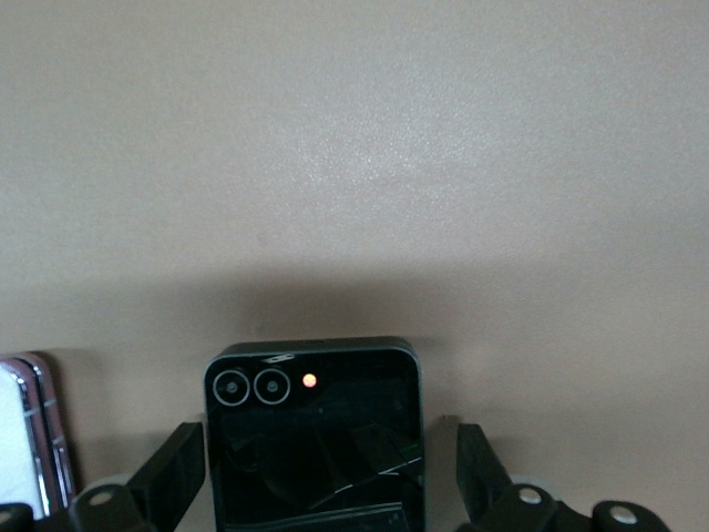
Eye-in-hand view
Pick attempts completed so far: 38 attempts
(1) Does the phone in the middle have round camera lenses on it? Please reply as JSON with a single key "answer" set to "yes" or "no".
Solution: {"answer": "yes"}
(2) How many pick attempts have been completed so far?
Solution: So far, 38 pick attempts have been completed.
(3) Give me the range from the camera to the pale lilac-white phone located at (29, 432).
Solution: It's about 0.137 metres away.
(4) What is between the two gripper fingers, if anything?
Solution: A dark, glossy phone
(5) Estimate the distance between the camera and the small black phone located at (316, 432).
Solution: About 0.136 metres.
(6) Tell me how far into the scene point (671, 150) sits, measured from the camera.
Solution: Somewhere near 0.144 metres.
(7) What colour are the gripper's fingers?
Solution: Black
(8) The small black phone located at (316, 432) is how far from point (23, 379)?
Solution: 0.095 metres
